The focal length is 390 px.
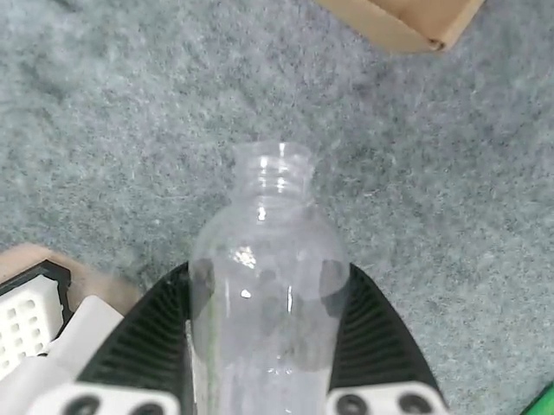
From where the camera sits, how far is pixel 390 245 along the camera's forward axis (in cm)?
21.9

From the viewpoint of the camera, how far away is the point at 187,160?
19.3 cm

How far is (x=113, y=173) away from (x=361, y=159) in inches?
4.88

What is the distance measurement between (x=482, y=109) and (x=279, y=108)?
10.1 centimetres

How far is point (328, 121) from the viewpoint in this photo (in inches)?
7.56

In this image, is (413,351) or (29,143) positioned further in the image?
(29,143)

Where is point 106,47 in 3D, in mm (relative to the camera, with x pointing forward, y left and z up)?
(173, 79, 71)

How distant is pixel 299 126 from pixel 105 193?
10.3 cm

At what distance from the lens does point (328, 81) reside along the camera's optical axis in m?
0.185

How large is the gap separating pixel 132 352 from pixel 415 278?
0.177 meters

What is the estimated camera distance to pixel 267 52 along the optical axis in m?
0.179

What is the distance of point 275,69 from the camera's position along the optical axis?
182mm

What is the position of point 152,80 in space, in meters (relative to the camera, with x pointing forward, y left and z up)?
(0.180, 0.060, 0.059)

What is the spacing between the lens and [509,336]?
248 mm

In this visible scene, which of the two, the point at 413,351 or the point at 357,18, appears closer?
the point at 413,351

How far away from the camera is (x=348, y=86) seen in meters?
0.187

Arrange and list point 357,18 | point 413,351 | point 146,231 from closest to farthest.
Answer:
point 413,351, point 357,18, point 146,231

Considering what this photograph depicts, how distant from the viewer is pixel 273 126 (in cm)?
19.1

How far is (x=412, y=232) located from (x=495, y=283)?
0.212 feet

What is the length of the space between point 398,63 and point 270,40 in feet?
0.200

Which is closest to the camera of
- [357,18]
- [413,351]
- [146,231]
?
[413,351]

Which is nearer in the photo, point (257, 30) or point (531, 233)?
point (257, 30)

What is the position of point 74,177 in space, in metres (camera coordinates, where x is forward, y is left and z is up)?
(0.193, 0.103, 0.015)
